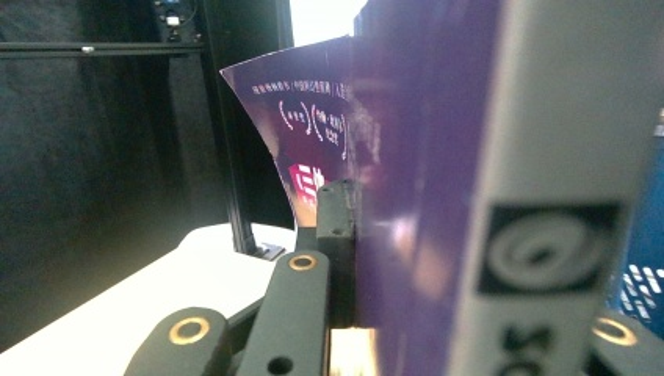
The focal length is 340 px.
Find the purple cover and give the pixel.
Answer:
(407, 157)

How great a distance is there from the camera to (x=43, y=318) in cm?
111.6

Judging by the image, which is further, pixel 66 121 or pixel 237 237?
pixel 237 237

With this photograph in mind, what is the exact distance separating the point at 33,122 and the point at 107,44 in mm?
339

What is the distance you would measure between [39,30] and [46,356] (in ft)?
3.344

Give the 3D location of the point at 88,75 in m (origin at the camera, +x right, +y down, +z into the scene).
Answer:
(-0.825, -0.379, 1.147)

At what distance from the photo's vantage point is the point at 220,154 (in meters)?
1.612

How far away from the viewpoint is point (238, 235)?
172.4 cm

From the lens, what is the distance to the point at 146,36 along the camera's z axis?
1.299m

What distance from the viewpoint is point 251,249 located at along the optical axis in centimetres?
177.4

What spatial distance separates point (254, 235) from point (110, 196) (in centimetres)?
83.8

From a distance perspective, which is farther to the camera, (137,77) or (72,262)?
(137,77)

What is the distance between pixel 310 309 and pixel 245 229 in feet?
5.676

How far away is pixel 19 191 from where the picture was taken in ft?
3.379

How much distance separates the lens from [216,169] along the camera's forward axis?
5.509ft

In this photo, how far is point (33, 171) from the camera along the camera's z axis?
1052mm

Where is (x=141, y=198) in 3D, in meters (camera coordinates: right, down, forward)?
(-0.771, 0.043, 1.378)

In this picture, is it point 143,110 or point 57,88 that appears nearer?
point 57,88
